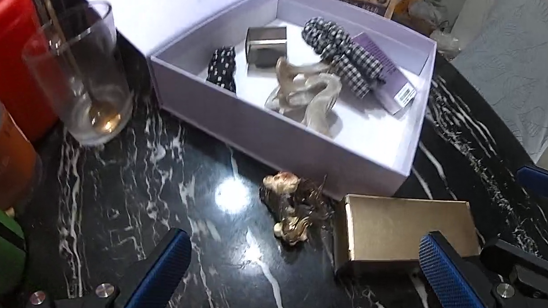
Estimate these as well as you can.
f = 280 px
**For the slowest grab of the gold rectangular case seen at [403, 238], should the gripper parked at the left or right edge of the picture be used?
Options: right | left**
left

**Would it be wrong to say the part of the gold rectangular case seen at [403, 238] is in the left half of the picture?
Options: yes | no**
yes

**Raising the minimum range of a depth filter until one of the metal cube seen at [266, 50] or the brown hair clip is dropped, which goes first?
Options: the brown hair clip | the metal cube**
the brown hair clip

